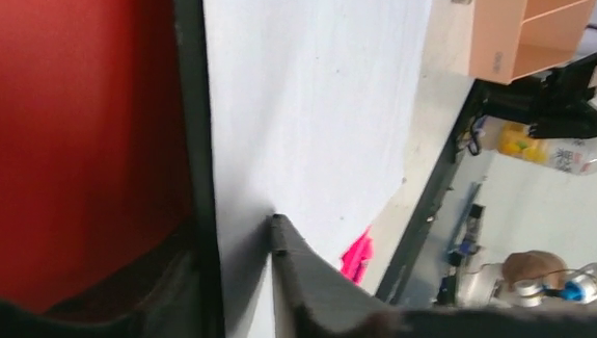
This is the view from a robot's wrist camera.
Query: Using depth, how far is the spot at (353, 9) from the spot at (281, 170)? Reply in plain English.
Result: Taking depth into account, the spot at (353, 9) and the spot at (281, 170) are 2.9 in apart.
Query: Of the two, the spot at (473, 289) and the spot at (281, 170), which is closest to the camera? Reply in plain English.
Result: Looking at the spot at (473, 289) and the spot at (281, 170), the camera sits closer to the spot at (281, 170).
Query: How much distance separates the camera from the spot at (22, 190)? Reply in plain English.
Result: The camera sees the spot at (22, 190) at a depth of 3.6 in.
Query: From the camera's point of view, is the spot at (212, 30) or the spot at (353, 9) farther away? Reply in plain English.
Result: As for the spot at (353, 9) and the spot at (212, 30), the farther away is the spot at (353, 9).
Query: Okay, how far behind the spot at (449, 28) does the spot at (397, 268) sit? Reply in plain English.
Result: Relative to the spot at (449, 28), the spot at (397, 268) is further back by 5.5 in.
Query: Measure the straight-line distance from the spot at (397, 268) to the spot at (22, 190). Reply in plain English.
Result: A straight line from the spot at (397, 268) to the spot at (22, 190) would be 19.0 in long.
